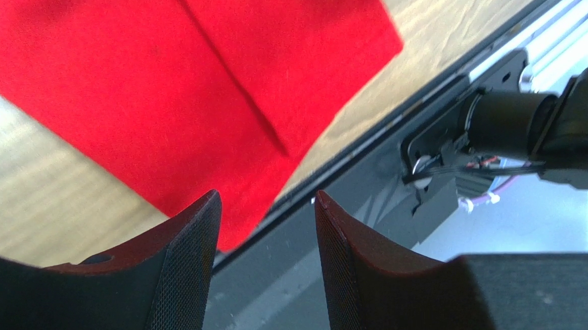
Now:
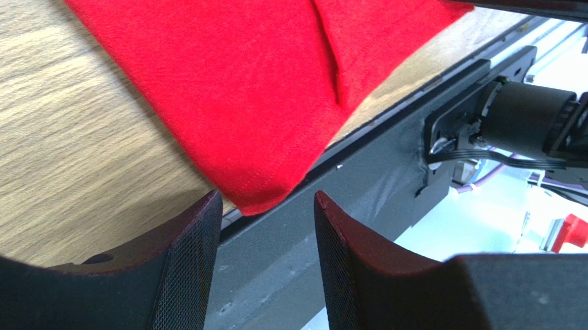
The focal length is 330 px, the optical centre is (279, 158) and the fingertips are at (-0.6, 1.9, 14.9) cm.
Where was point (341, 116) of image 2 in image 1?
[292, 163]
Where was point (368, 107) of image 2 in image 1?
[328, 146]
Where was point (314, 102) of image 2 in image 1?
[266, 155]
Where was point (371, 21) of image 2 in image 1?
[301, 85]
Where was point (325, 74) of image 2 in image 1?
[270, 133]
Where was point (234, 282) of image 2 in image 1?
[232, 307]
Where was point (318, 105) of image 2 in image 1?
[269, 158]
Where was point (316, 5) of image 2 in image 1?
[242, 87]
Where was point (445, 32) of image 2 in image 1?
[399, 63]
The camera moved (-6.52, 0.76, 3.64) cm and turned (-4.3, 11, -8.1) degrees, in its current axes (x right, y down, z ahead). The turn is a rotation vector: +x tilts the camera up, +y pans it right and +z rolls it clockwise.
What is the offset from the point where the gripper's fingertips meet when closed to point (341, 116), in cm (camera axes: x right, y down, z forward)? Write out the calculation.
In image 1: (292, 163)
Lens distortion: small
With the camera's turn undone = (292, 163) rotated by (4.3, -11, 8.1) degrees = (229, 135)
Disparity in x = 229 - 341 = -112 px
Pixels from centre = 229 - 279 = -50 px
Depth = (focal length · move right - pixels from centre · move ahead) / disparity = (330 · (-6.52) - (-50) · 3.64) / (-112) = (-2151.6 - (-182)) / (-112) = -1969.6 / (-112) = 17.6 cm
Right of the camera = (x - centre x) · depth / focal length = (341 - 279) · 17.6 / 330 = 3.3 cm
Down from the camera = (y - centre y) · depth / focal length = (116 - 158) · 17.6 / 330 = -2.2 cm
From the fingertips = (right, down, depth) - fingertips = (3.3, -2.2, 17.6) - (-0.6, 1.9, 14.9) = (3.9, -4.1, 2.7) cm
Between the fingers? no
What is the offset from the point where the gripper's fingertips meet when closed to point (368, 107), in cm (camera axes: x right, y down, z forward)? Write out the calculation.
In image 1: (328, 146)
Lens distortion: small
With the camera's turn undone = (328, 146) rotated by (4.3, -11, 8.1) degrees = (267, 124)
Disparity in x = 267 - 368 = -101 px
Pixels from centre = 267 - 279 = -12 px
Depth = (focal length · move right - pixels from centre · move ahead) / disparity = (330 · (-6.52) - (-12) · 3.64) / (-101) = (-2151.6 - (-43.68)) / (-101) = -2107.92 / (-101) = 20.9 cm
Right of the camera = (x - centre x) · depth / focal length = (368 - 279) · 20.9 / 330 = 5.6 cm
Down from the camera = (y - centre y) · depth / focal length = (107 - 158) · 20.9 / 330 = -3.2 cm
From the fingertips = (right, down, depth) - fingertips = (5.6, -3.2, 20.9) - (-0.6, 1.9, 14.9) = (6.2, -5.1, 6.0) cm
Between the fingers? no
